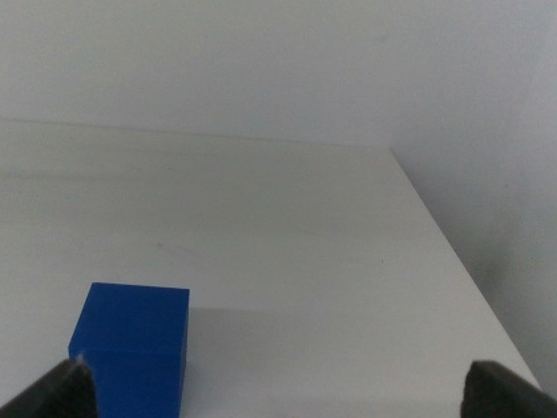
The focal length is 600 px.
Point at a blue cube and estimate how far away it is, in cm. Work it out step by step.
Pixel: (133, 353)
Edge pixels: (68, 352), (184, 360)
Apparent size = √((184 − 68)² + (360 − 352)²) = 116 px
True size ≈ 5.2 cm
Depth = focal length × true size / apparent size = 600 × 5.2 / 116 = 26.9 cm
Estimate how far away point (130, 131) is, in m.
0.647
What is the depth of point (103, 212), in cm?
48.3
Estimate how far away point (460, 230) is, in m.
0.723
